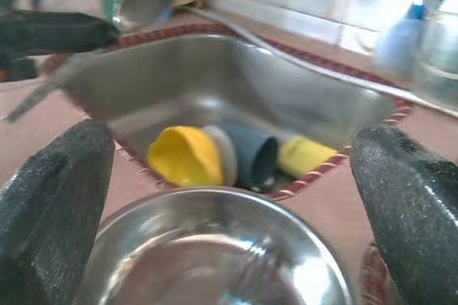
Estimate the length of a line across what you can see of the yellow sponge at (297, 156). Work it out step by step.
True size ≈ 6.7 cm
Endpoints: (280, 169), (317, 142)
Apparent size = √((317 - 280)² + (169 - 142)²) = 46 px
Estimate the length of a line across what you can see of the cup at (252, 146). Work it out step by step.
True size ≈ 8.3 cm
Endpoints: (246, 127), (264, 183)
Apparent size = √((264 - 246)² + (183 - 127)²) = 59 px
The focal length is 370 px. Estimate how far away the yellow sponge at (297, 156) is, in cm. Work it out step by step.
Distance from the camera = focal length · true size / apparent size = 370 · 6.7 / 46 = 53.9 cm
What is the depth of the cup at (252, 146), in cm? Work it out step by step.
Distance from the camera = focal length · true size / apparent size = 370 · 8.3 / 59 = 52.1 cm
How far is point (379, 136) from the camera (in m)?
0.086
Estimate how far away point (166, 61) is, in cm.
64.3
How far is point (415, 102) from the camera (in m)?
0.405
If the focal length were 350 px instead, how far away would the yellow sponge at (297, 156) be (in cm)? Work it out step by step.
Distance from the camera = focal length · true size / apparent size = 350 · 6.7 / 46 = 51.0 cm
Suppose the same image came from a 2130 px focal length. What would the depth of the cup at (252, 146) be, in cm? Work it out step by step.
Distance from the camera = focal length · true size / apparent size = 2130 · 8.3 / 59 = 299.6 cm
